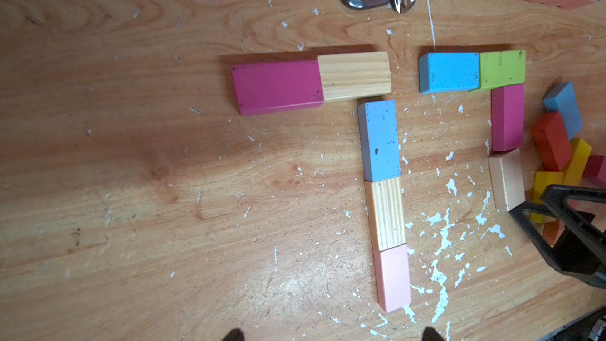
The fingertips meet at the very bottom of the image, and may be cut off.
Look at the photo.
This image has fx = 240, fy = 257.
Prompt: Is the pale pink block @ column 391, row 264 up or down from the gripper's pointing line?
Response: down

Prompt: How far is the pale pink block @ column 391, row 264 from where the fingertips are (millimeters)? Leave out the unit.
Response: 141

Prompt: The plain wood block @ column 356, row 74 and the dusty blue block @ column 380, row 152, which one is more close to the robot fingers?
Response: dusty blue block

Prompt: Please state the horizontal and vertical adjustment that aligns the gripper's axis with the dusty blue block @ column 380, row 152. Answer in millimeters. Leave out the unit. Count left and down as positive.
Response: (-40, -33)

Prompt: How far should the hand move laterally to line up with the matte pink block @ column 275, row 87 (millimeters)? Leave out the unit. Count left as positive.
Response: +40

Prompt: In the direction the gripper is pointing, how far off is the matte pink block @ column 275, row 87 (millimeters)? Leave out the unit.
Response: 121

